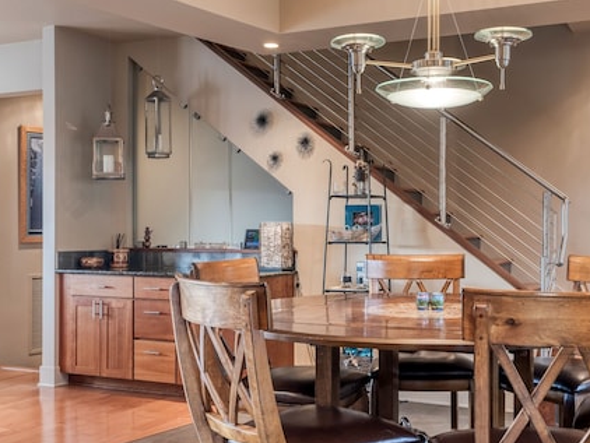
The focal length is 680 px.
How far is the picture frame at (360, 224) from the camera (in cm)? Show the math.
Opposite edges: (363, 204), (363, 241)
Physical span ≈ 25.6 cm
Span in the image = 241 − 204 = 37 px
Distance from the camera = focal length × physical span ÷ span in the image = 680 × 25.6 ÷ 37 = 470.5 cm
